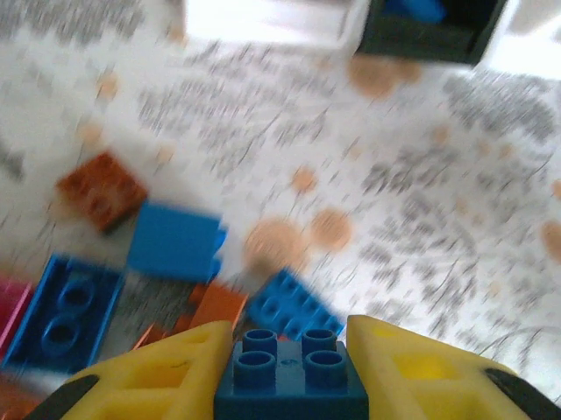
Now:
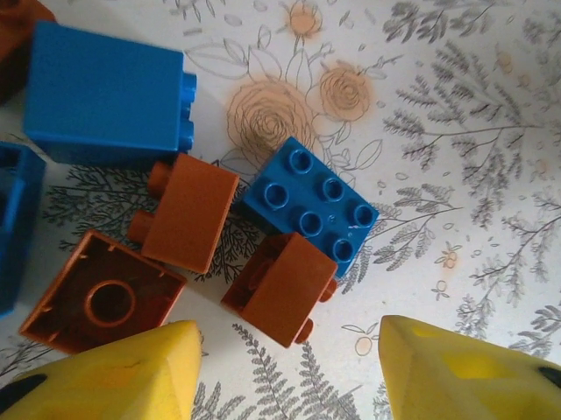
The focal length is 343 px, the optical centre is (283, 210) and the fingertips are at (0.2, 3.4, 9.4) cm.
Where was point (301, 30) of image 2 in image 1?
[302, 185]
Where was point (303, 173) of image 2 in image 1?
[290, 296]
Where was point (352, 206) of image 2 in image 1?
[324, 320]
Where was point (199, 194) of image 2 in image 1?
[220, 310]
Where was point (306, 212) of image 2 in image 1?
[290, 321]
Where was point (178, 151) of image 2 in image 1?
[210, 280]
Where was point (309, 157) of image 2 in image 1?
[296, 283]
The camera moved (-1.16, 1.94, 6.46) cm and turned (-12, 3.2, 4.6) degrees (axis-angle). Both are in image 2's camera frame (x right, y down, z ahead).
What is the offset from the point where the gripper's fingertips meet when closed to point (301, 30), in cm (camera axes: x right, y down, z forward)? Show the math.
Same point in image 1: (302, 185)
Lens distortion: small
Corrected for the turn = (302, 185) rotated by (12, -3.2, -4.6) degrees = (278, 110)
Disparity in y = 110 - 30 = 80 px
Pixels from centre = 110 - 210 = -100 px
Depth = (focal length * move down - pixels from centre * move ahead) / disparity = (343 * 1.94 - (-100) * 6.46) / 80 = (665.42 - (-646)) / 80 = 1311.42 / 80 = 16.4 cm
Right of the camera = (x - centre x) * depth / focal length = (301 - 283) * 16.4 / 343 = 0.9 cm
Down from the camera = (y - centre y) * depth / focal length = (30 - 210) * 16.4 / 343 = -8.6 cm
Offset = (right, down, depth) - fingertips = (0.9, -8.6, 16.4) - (0.2, 3.4, 9.4) = (0.7, -12.0, 7.0) cm
Is that point where the fingertips would close? no
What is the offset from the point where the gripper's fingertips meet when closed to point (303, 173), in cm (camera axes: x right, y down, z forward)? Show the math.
Same point in image 1: (290, 296)
Lens distortion: small
Corrected for the turn = (290, 296) rotated by (12, -3.2, -4.6) degrees = (275, 222)
Disparity in y = 222 - 173 = 49 px
Pixels from centre = 222 - 210 = 12 px
Depth = (focal length * move down - pixels from centre * move ahead) / disparity = (343 * 1.94 - 12 * 6.46) / 49 = (665.42 - 77.52) / 49 = 587.9 / 49 = 12.0 cm
Right of the camera = (x - centre x) * depth / focal length = (303 - 283) * 12.0 / 343 = 0.7 cm
Down from the camera = (y - centre y) * depth / focal length = (173 - 210) * 12.0 / 343 = -1.3 cm
Offset = (right, down, depth) - fingertips = (0.7, -1.3, 12.0) - (0.2, 3.4, 9.4) = (0.5, -4.7, 2.6) cm
Is that point where the fingertips would close? no
